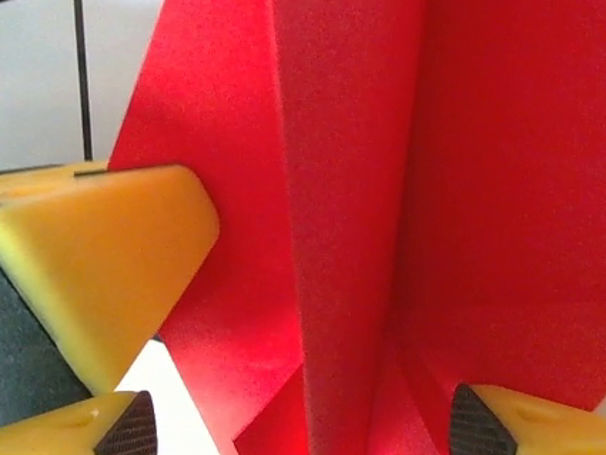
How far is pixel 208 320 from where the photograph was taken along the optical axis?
121 millimetres

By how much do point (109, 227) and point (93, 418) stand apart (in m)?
0.029

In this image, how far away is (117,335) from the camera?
0.090m

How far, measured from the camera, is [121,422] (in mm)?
80

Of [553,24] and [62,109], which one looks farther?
[62,109]

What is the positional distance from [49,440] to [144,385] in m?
0.095

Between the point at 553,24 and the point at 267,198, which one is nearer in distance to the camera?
the point at 553,24

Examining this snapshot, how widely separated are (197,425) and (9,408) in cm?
7.6

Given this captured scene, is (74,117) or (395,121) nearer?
(395,121)

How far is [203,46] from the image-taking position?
0.324 feet

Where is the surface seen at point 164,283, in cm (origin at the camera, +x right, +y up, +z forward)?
(-2.4, -1.0, 9.8)

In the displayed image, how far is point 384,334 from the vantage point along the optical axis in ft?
0.334

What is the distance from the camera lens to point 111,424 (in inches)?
3.03

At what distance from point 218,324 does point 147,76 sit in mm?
53

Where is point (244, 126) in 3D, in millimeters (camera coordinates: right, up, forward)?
(-11, 19, 102)

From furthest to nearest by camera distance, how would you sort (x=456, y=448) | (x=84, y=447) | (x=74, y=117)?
(x=74, y=117), (x=456, y=448), (x=84, y=447)

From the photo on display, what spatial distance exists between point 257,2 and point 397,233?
1.80 inches

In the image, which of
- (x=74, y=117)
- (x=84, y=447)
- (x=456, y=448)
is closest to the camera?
(x=84, y=447)

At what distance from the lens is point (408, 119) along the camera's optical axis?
0.088m

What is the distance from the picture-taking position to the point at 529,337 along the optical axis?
3.60 inches

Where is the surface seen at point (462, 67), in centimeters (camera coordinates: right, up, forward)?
(2.5, 2.5, 8.6)

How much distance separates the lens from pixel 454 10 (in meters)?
0.084
